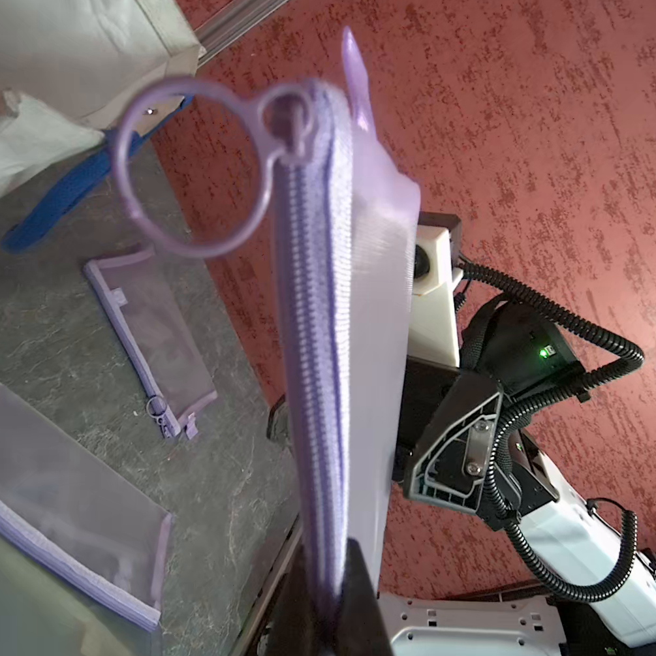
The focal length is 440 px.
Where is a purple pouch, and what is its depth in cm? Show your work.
Pixel: (14, 468)
Edges: (32, 557), (100, 460)
Apparent size = sqrt((100 - 32)**2 + (557 - 460)**2) = 118 px
True size ~ 10.1 cm
Distance from the camera = focal length * true size / apparent size = 440 * 10.1 / 118 = 37.7 cm
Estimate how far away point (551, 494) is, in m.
0.326
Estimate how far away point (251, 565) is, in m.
0.575
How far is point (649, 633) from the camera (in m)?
0.369
